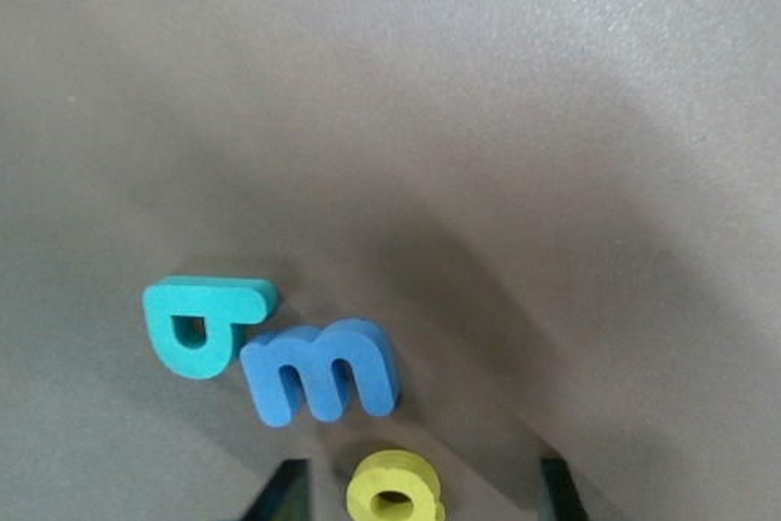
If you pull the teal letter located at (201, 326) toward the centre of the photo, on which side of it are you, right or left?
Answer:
right
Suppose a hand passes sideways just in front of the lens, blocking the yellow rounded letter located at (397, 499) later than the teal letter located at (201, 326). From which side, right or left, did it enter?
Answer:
left
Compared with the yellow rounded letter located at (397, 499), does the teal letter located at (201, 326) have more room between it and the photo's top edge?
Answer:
no
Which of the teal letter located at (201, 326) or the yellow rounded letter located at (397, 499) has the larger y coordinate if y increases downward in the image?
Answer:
the yellow rounded letter
